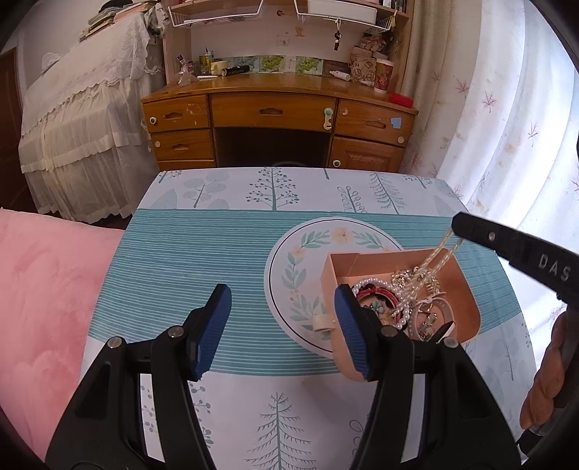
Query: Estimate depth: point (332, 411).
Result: About 15.2 cm.
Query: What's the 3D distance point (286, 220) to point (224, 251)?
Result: About 10.0 cm.
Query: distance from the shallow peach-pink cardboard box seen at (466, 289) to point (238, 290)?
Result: About 27.9 cm.
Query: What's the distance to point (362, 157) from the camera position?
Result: About 88.4 cm.
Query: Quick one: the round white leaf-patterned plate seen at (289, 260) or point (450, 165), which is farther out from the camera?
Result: Point (450, 165).
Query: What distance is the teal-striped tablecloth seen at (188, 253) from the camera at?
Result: About 27.4 cm.
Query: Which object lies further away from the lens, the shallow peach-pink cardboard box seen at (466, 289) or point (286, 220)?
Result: Point (286, 220).
